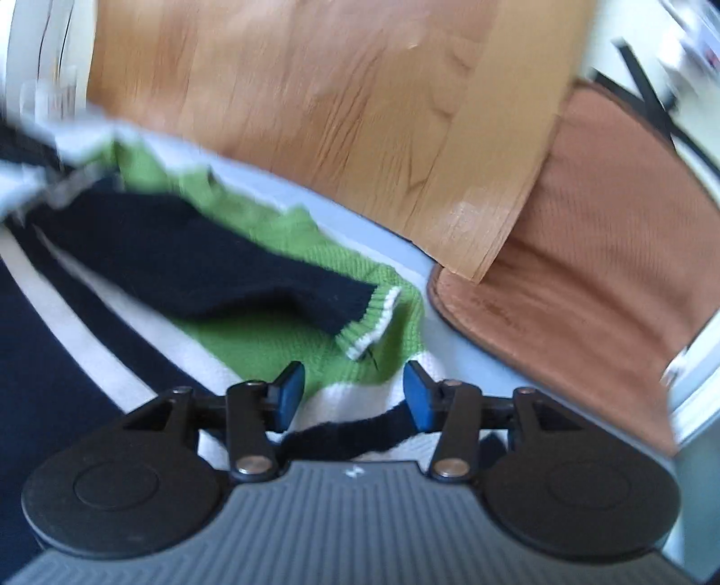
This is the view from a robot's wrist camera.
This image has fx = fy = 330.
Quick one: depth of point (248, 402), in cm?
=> approximately 8.0cm
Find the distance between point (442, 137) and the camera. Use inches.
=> approximately 10.9in
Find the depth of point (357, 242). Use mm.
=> approximately 270mm
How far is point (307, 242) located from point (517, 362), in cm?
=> approximately 16.6cm
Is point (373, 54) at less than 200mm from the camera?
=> no
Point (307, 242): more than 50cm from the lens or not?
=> no
